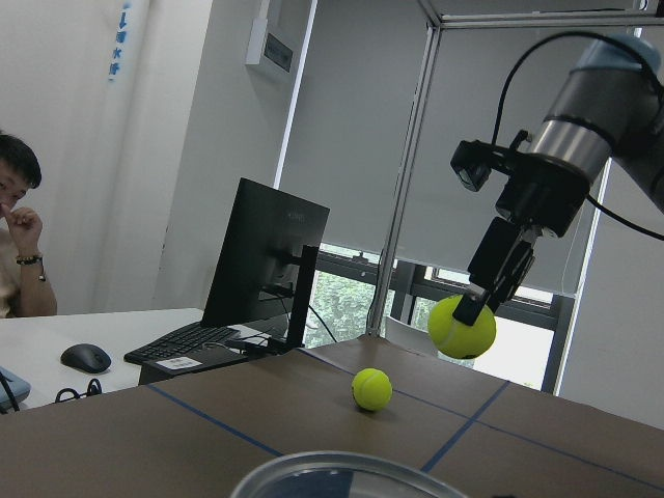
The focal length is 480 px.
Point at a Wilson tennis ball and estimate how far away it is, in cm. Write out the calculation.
Pixel: (462, 341)
Opposite edges: (430, 315), (493, 342)
Size in the image = √((493 - 430)² + (342 - 315)²) = 69 px
Real size ≈ 6.6 cm
Distance = focal length · real size / size in the image = 480 · 6.6 / 69 = 45.9 cm
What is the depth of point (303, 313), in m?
1.17
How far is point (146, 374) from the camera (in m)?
0.88
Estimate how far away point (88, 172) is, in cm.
219.9
